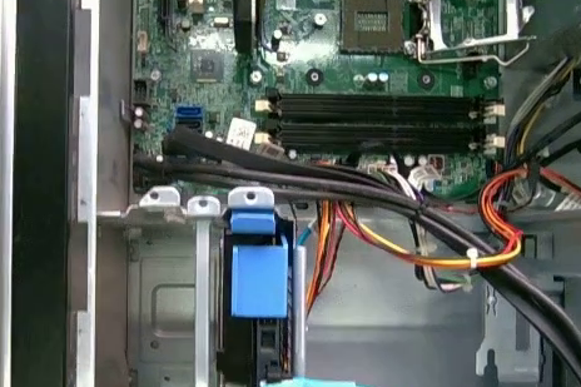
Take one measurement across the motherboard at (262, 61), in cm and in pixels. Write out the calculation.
Real size ~ 24.5 cm
Edge pixels: (134, 59), (497, 66)
Apparent size = sqrt((497 - 134)**2 + (66 - 59)**2) = 363 px
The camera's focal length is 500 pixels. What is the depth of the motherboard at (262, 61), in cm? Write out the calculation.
Distance = focal length * real size / apparent size = 500 * 24.5 / 363 = 33.7 cm
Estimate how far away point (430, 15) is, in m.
0.33
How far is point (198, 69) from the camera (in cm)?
32.9
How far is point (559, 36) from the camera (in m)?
0.29
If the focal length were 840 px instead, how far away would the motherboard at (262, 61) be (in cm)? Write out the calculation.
Distance = focal length * real size / apparent size = 840 * 24.5 / 363 = 56.7 cm
